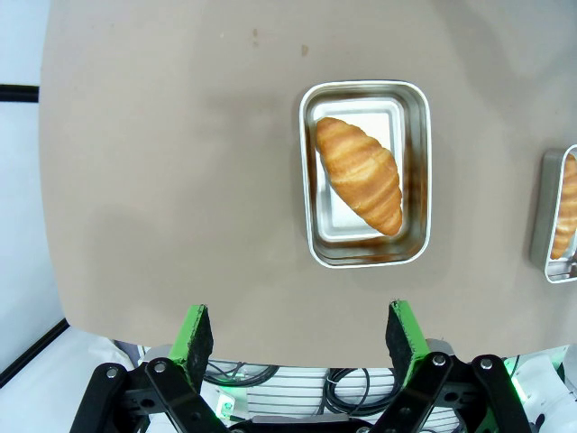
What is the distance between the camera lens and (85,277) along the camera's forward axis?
41.6 centimetres

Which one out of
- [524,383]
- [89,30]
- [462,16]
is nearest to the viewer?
[462,16]

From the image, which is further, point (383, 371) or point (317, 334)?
point (383, 371)

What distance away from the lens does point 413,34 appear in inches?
12.24

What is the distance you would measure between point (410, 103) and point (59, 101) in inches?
17.55

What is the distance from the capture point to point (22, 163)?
90.9 centimetres

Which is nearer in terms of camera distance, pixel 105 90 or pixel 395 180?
pixel 395 180

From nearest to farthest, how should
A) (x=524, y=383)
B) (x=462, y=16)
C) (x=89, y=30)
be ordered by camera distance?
(x=462, y=16) → (x=89, y=30) → (x=524, y=383)

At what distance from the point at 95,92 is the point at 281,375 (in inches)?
22.89

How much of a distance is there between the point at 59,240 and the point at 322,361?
0.42 metres

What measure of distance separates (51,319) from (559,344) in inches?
69.01

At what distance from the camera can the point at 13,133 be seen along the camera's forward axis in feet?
2.71

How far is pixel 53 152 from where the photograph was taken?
366mm

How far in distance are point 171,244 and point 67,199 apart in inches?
6.83

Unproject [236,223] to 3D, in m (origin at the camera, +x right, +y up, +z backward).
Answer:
(-0.061, -0.002, -0.381)

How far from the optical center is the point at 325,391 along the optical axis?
0.59m

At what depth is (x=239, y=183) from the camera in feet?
1.21

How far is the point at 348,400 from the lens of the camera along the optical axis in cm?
60.8

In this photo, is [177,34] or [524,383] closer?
[177,34]

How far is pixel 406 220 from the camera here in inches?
14.43

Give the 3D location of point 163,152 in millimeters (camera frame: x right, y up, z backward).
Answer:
(-147, 81, -362)

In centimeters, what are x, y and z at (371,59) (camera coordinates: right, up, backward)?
(9.2, 17.7, -32.3)

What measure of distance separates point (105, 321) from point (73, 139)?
27.5 cm
